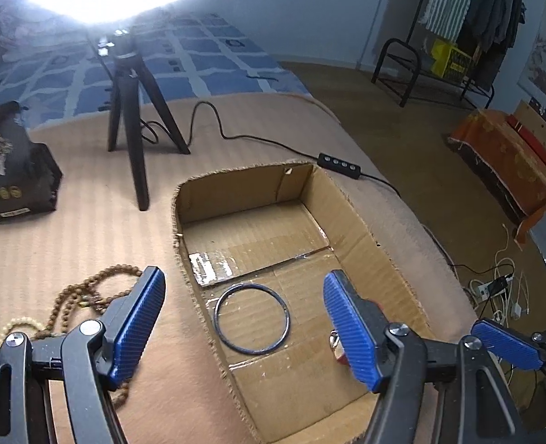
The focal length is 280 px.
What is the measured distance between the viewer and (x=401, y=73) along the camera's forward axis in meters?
1.903

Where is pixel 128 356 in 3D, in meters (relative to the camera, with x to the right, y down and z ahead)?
(-0.042, 0.041, 0.068)

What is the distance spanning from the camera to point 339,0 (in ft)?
4.293

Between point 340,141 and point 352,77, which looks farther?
point 352,77

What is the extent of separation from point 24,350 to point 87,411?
0.106 feet

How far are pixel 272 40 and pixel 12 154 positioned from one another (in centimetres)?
162.6

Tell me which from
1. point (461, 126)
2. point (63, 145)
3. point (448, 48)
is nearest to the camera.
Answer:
point (63, 145)

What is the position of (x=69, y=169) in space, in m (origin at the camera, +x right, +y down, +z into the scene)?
(-0.281, -0.069, 0.306)

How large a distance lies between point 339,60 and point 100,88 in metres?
1.718

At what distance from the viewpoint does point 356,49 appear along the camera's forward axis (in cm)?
165.8

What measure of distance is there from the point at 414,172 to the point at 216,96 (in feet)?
3.031

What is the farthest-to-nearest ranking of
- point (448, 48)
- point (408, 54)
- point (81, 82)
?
point (408, 54) > point (448, 48) > point (81, 82)

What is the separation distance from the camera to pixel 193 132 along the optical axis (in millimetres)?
404

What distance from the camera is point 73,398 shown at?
42 mm

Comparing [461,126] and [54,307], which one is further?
[461,126]

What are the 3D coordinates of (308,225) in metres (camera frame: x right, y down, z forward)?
(0.041, 0.005, 0.323)

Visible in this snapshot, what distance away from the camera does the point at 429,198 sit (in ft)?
3.216

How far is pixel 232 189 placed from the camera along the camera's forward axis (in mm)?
287

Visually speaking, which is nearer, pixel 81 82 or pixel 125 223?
pixel 125 223

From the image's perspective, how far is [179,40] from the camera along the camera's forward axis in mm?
728

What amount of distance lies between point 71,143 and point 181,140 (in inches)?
7.36

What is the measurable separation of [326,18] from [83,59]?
148.1 cm

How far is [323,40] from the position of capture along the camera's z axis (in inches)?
60.26
